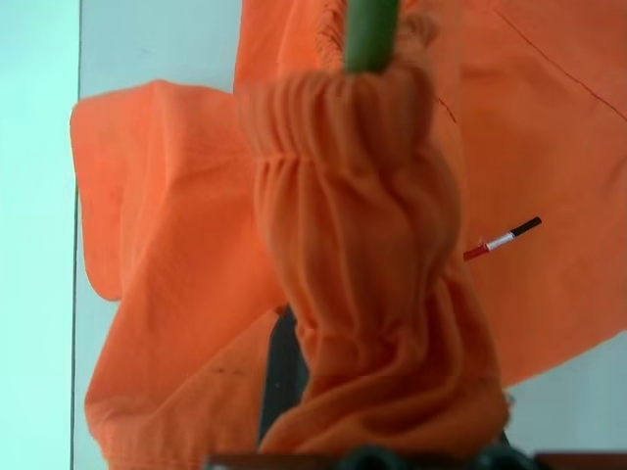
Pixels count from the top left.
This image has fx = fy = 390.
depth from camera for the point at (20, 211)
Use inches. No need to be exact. 14
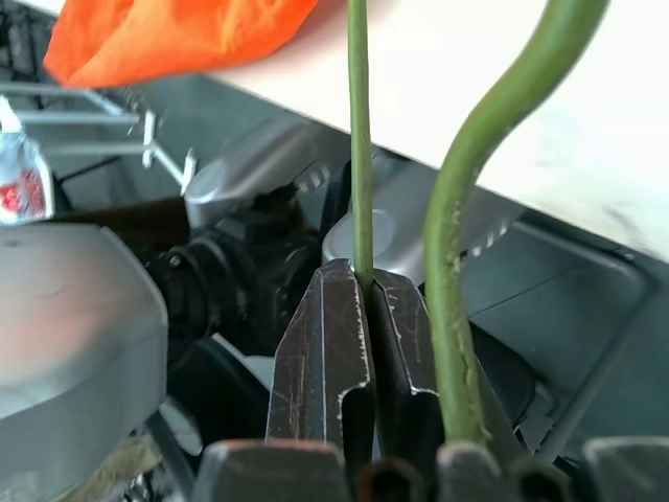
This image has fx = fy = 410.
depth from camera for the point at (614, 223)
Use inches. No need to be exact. 5
